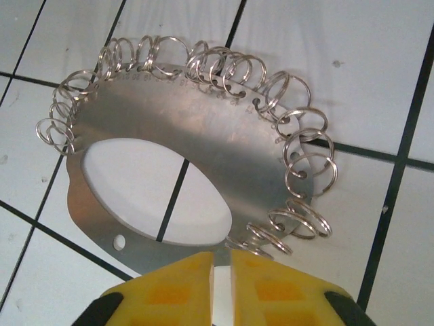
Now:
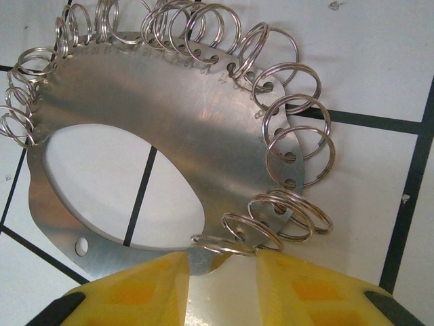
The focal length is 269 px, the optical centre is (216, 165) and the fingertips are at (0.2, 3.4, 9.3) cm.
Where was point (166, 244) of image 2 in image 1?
[196, 241]
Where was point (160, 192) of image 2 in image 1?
[191, 199]
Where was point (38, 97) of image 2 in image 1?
[79, 112]
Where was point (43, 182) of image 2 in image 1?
[81, 185]
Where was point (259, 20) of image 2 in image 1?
[280, 68]
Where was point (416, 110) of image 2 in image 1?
[393, 146]
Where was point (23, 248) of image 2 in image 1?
[57, 243]
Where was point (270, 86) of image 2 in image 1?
[287, 119]
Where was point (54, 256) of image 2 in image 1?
[90, 250]
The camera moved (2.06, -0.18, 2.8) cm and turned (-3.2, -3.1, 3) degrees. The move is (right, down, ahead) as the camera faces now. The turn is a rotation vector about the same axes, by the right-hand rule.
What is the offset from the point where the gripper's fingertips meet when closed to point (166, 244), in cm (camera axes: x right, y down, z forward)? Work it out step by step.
Same point in image 1: (196, 241)
Lens distortion: small
Without the rotation = (196, 241) rotated by (3.2, 3.1, -3) degrees = (214, 225)
Shift in x = 214 - 166 = 48 px
Pixels from centre = 214 - 216 = -2 px
Depth = (focal length * move right - pixels from centre * move ahead) / shift = (269 * 2.06 - (-2) * 2.8) / 48 = (554.14 - (-5.6)) / 48 = 559.74 / 48 = 11.7 cm
Right of the camera = (x - centre x) * depth / focal length = (166 - 216) * 11.7 / 269 = -2.2 cm
Down from the camera = (y - centre y) * depth / focal length = (244 - 165) * 11.7 / 269 = 3.4 cm
Offset = (right, down, depth) - fingertips = (-2.2, 3.4, 11.7) - (0.2, 3.4, 9.3) = (-2.4, 0.0, 2.4) cm
Would closing now pinch that exact spot? no
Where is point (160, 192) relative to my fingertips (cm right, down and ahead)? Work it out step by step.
Same point in image 1: (191, 199)
Lens distortion: small
Without the rotation = (191, 199) rotated by (3.2, 3.1, -3) degrees = (207, 185)
Shift in x = 207 - 160 = 47 px
Pixels from centre = 207 - 216 = -9 px
Depth = (focal length * move right - pixels from centre * move ahead) / shift = (269 * 2.06 - (-9) * 2.8) / 47 = (554.14 - (-25.2)) / 47 = 579.34 / 47 = 12.3 cm
Right of the camera = (x - centre x) * depth / focal length = (160 - 216) * 12.3 / 269 = -2.6 cm
Down from the camera = (y - centre y) * depth / focal length = (192 - 165) * 12.3 / 269 = 1.2 cm
Offset = (right, down, depth) - fingertips = (-2.6, 1.2, 12.3) - (0.2, 3.4, 9.3) = (-2.8, -2.2, 3.0) cm
Would closing now pinch that exact spot? no
